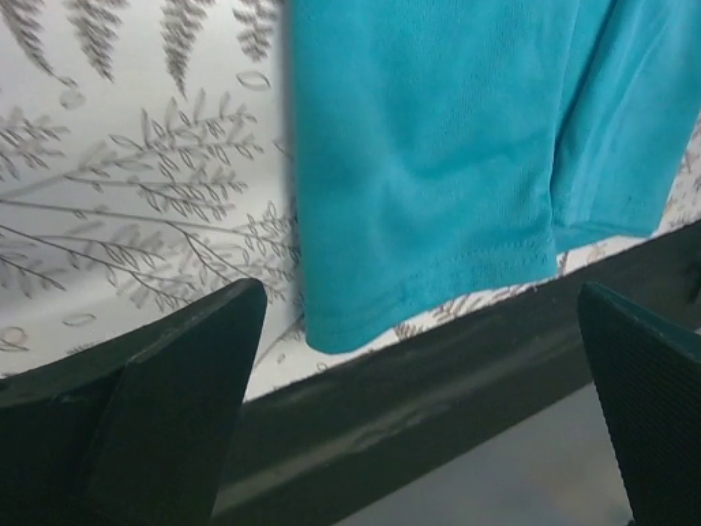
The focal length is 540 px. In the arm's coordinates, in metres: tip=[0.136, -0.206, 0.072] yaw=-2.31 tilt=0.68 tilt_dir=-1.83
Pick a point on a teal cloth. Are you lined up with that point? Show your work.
Teal cloth: at (506, 55)
Where the gripper would land if it went straight down: (336, 216)
Gap right in the picture ≈ 0.073 m
Gap up in the picture ≈ 0.043 m
Picture right, in the arm's axes = (cos(yaw), sin(yaw)) = (cos(-2.31), sin(-2.31)) = (-0.674, -0.739)
Picture up, in the arm's axes = (-sin(yaw), cos(yaw)) = (0.739, -0.674)
Move = gap right × picture right + gap up × picture up = 0.073 × (-0.674, -0.739) + 0.043 × (0.739, -0.674) = (-0.017, -0.083) m
Target = tip + move = (0.136, -0.206) + (-0.017, -0.083) = (0.119, -0.289) m
Distance to move = √((-0.017)² + (-0.083)²) = 0.085 m
Lined up (within 0.02 m)? 0.085 ≥ 0.02, so no
